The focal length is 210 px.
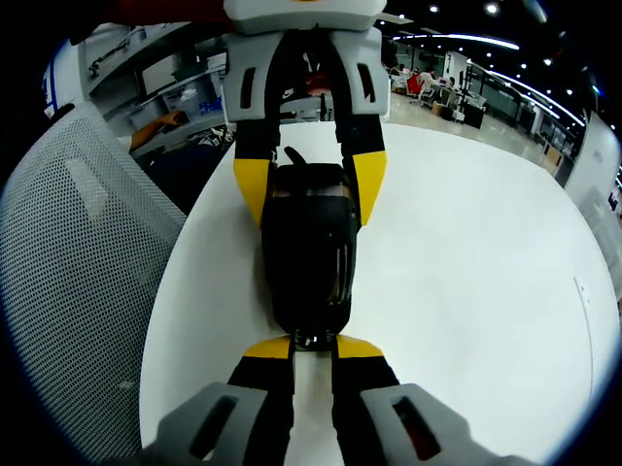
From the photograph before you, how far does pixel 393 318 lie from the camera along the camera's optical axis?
13.1cm

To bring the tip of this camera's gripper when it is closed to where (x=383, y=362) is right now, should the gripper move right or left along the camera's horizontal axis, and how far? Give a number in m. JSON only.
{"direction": "right", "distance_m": 0.026}

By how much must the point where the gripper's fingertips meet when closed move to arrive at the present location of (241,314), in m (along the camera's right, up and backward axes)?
(-0.057, 0.008, -0.012)

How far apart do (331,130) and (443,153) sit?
0.220 meters

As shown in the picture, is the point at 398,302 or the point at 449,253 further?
the point at 449,253

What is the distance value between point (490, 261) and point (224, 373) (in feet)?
0.840

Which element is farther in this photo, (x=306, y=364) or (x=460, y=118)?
(x=460, y=118)

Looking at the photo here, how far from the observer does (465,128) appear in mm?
2847

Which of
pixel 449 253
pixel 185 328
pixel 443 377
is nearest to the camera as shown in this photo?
pixel 443 377

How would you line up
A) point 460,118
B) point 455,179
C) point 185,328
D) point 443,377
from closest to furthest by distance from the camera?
point 443,377, point 185,328, point 455,179, point 460,118

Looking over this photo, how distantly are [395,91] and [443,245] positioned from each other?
581.2 centimetres

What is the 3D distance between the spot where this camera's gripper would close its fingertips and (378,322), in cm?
4.1

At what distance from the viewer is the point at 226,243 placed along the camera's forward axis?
0.181 meters

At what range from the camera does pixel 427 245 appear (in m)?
0.171

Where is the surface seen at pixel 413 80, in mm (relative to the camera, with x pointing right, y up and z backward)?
(2304, 3733, -3264)

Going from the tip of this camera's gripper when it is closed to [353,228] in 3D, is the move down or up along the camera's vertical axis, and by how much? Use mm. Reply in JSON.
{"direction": "up", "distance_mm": 67}

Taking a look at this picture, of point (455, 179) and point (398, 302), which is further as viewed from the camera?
point (455, 179)

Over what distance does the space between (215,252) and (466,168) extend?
399 millimetres

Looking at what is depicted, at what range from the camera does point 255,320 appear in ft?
0.439

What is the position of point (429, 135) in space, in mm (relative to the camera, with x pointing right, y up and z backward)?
(255, 234, -363)

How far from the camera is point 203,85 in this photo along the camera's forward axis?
746mm

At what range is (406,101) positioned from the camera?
3666 mm

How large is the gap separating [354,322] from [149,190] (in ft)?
0.781

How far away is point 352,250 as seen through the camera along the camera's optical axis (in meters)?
0.089

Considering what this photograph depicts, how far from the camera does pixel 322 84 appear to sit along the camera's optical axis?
4.42 inches

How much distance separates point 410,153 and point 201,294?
0.346 m

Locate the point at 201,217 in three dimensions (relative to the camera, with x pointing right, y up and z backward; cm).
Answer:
(-12.7, 2.5, -20.6)
